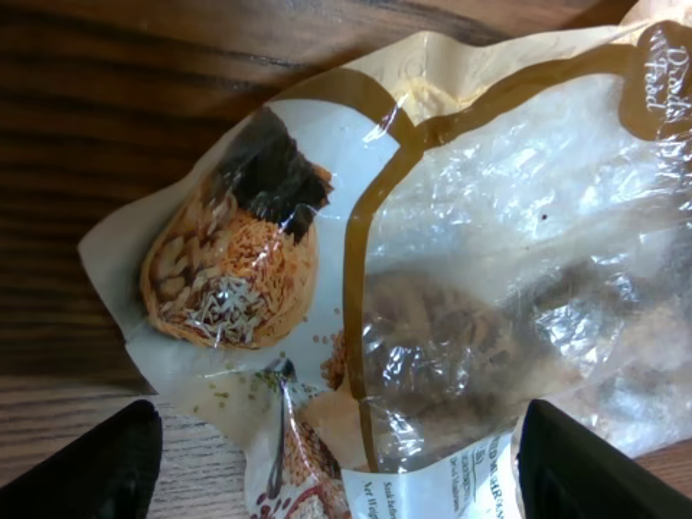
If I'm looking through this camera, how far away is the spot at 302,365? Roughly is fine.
~3 in
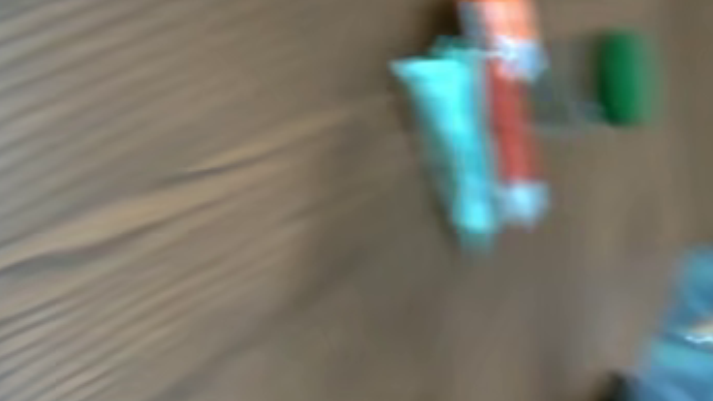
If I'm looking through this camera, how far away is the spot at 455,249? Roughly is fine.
~17 in
